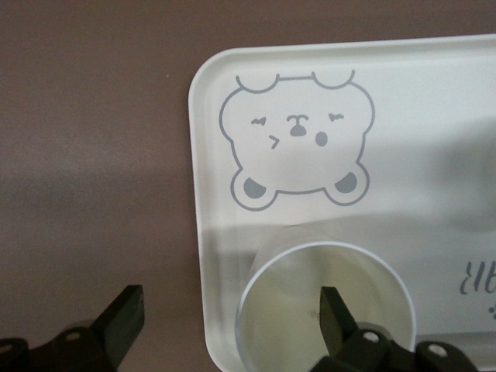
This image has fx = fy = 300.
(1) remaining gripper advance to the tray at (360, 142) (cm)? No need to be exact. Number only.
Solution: 5
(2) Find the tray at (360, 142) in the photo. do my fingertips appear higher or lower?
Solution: lower
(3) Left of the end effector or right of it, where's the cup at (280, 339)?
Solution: right
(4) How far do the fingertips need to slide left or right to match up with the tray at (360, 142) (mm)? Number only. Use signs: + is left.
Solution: -84
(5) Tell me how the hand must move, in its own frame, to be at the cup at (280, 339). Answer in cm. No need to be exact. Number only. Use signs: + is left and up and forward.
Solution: -3, -3, 1
